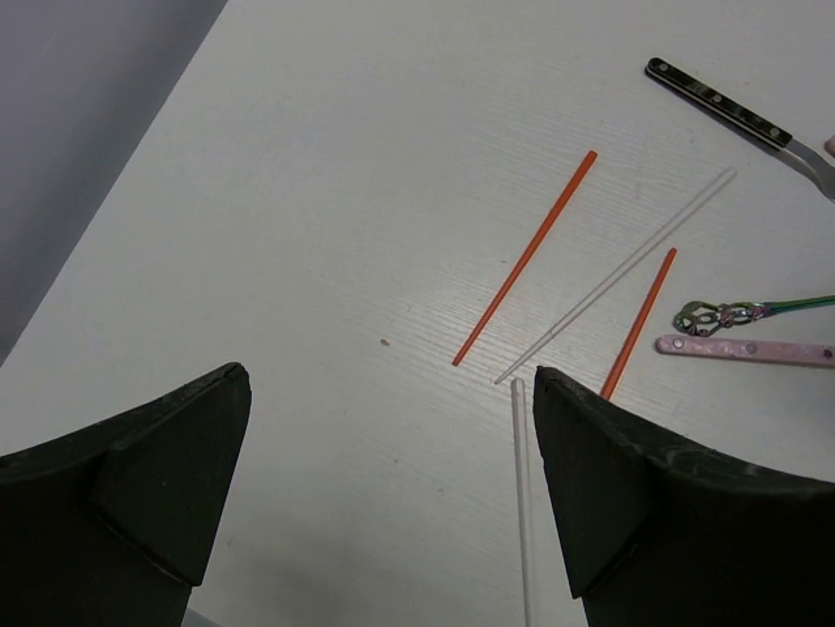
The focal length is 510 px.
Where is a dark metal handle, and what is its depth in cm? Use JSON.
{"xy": [668, 75], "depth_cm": 38.3}
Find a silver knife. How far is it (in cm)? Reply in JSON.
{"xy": [796, 153], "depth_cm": 36.5}
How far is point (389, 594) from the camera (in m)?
0.32
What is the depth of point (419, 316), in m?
0.36
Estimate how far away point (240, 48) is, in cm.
42.7
